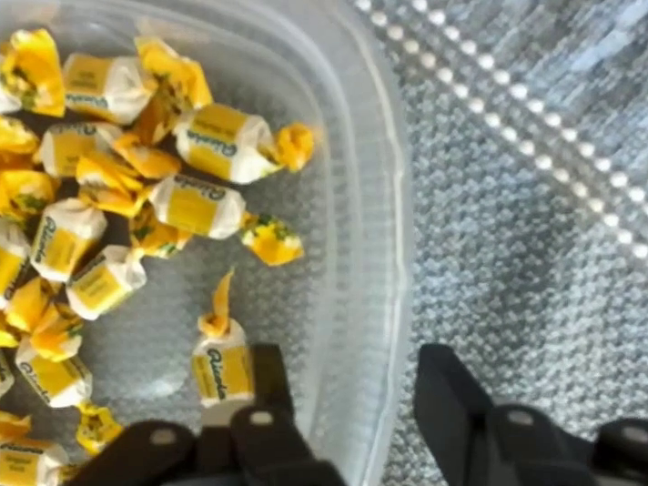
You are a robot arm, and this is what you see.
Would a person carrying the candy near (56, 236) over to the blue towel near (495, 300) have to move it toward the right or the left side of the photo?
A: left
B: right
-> B: right
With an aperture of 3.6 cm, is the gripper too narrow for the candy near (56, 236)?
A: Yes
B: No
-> B: No
